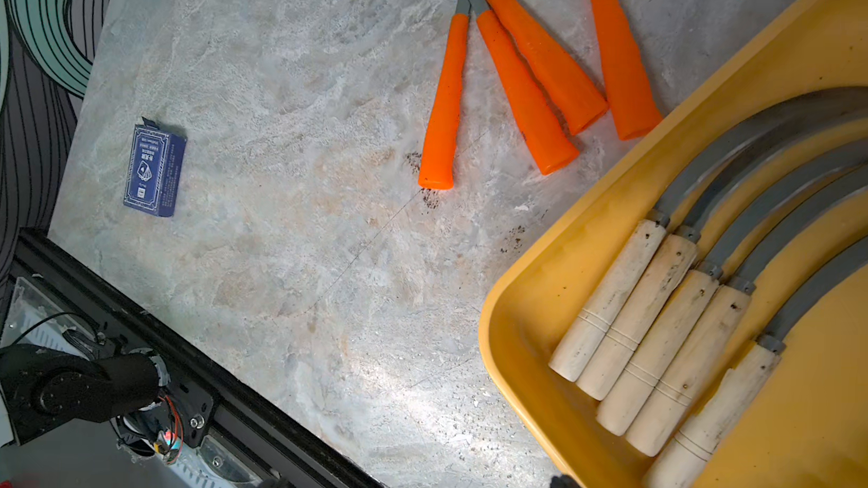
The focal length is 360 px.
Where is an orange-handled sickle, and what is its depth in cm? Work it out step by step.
Location: (444, 121)
Opposite edges: (435, 188), (451, 18)
Span in the image = √((451 − 435)² + (188 − 18)²) = 171 px
True span ≈ 14.4 cm
Distance = focal length × true span / span in the image = 360 × 14.4 / 171 = 30.3 cm
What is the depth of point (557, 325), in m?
0.304
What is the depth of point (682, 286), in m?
0.262
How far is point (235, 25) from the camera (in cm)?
39.8
